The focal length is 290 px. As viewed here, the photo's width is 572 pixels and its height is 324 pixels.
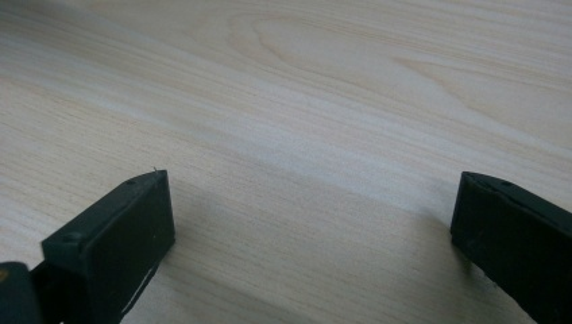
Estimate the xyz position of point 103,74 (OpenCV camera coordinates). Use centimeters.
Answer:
(-8.1, -3.9, 13.0)

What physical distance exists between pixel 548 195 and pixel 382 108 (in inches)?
2.59

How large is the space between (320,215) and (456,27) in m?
0.120

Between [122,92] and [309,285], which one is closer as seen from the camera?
[309,285]

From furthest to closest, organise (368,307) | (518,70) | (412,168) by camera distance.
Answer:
(518,70)
(412,168)
(368,307)

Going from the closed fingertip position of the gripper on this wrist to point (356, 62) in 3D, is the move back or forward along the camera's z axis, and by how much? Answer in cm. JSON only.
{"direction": "forward", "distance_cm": 2.1}

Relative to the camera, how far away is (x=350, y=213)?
0.101 meters

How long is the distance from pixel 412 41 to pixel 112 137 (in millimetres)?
140

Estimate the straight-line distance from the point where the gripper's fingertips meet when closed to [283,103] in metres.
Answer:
0.034

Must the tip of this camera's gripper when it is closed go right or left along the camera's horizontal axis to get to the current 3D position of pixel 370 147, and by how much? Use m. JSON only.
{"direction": "right", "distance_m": 0.024}

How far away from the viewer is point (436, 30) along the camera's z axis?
0.143 metres

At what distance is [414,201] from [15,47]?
0.617ft

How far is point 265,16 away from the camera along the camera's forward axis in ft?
0.484

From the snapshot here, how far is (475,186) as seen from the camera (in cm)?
7.6

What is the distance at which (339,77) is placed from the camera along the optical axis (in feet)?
0.423

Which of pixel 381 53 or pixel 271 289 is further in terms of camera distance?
pixel 381 53

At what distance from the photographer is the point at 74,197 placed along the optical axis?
0.103 meters

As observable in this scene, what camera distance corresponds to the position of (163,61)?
13.3cm

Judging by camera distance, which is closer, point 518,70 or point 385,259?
point 385,259

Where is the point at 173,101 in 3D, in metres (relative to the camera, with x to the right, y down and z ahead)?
(-0.047, -0.025, 0.123)

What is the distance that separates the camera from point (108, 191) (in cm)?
10.3

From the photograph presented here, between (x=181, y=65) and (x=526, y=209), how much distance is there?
0.133 meters

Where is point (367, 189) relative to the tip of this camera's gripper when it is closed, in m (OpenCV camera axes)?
(0.020, 0.003, -0.008)

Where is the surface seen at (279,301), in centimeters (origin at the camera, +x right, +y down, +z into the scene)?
(-0.2, 4.2, 8.8)

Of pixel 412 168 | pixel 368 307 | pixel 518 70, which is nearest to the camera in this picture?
pixel 368 307

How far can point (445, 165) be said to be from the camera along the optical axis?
0.358ft

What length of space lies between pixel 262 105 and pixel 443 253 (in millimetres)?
85
